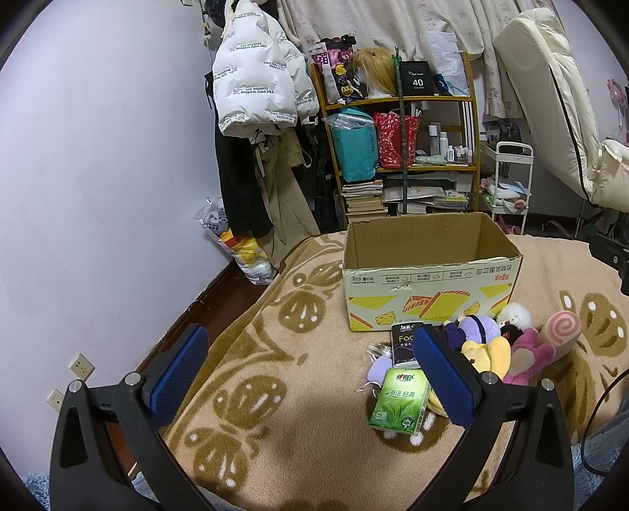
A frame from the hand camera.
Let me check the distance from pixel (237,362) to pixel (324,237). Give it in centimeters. About 39.9 centimetres.
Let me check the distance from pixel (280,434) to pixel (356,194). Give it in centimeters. About 103.4 centimetres.
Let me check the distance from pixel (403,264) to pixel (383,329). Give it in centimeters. About 14.4 centimetres.
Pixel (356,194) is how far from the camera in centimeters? About 110.2 centimetres.
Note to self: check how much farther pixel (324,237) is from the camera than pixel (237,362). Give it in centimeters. About 29.1 centimetres.
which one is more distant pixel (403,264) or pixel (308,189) Pixel (308,189).
